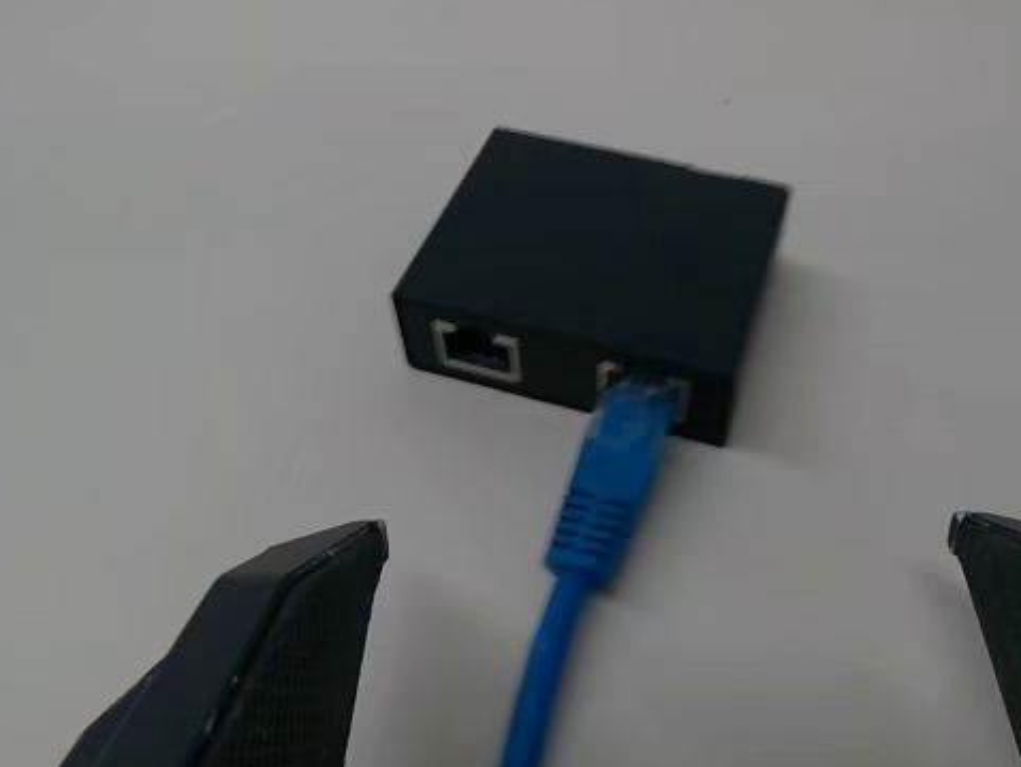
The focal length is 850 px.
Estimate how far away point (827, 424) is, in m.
0.14
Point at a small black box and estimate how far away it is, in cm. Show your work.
Location: (575, 268)
Edges: (431, 234), (752, 316)
Span in the image = sqrt((752 - 431)^2 + (316 - 234)^2) = 331 px
Actual span ≈ 5.2 cm
Distance from the camera = focal length * actual span / span in the image = 850 * 5.2 / 331 = 13.4 cm
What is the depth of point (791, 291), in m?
0.15
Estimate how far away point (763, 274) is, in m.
0.13
